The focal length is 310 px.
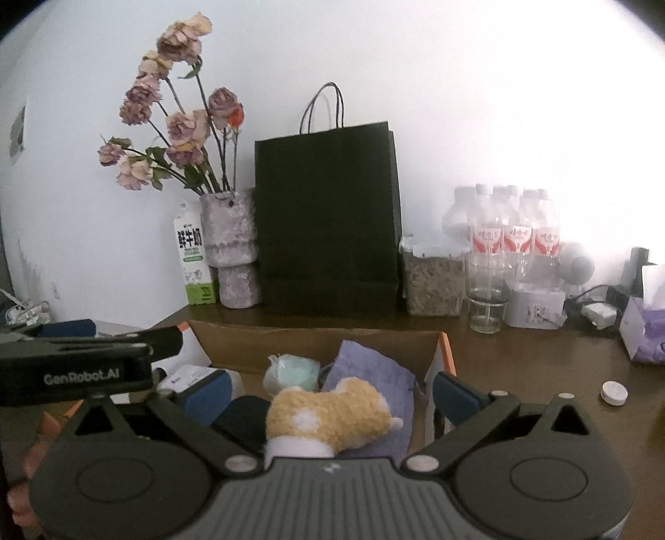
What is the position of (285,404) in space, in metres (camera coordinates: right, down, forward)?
(-0.037, 0.083, 0.233)

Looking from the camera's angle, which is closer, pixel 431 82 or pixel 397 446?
pixel 397 446

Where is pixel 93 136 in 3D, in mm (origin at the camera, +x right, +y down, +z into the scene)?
(-836, -572, 718)

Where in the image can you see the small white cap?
(613, 393)

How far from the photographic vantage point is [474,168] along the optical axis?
499mm

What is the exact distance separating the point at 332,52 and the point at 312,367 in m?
0.60

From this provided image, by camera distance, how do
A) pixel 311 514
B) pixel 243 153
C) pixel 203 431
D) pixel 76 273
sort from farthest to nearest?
pixel 76 273, pixel 243 153, pixel 203 431, pixel 311 514

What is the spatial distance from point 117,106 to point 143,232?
17.58 inches

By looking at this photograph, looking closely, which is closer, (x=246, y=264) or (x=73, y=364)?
(x=73, y=364)

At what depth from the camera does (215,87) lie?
565mm

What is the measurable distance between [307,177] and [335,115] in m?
0.17

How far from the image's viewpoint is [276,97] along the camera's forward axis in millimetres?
545

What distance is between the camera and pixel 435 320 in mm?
503

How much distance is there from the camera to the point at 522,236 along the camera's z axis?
469 mm

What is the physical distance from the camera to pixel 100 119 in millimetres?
686

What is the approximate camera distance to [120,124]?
0.68 meters

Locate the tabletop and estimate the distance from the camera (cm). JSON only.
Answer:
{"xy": [519, 374], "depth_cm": 33.6}

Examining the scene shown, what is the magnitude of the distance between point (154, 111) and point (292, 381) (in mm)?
822

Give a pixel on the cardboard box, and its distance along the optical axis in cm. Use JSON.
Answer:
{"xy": [315, 340], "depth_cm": 35.0}

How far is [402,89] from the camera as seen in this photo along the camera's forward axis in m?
0.48
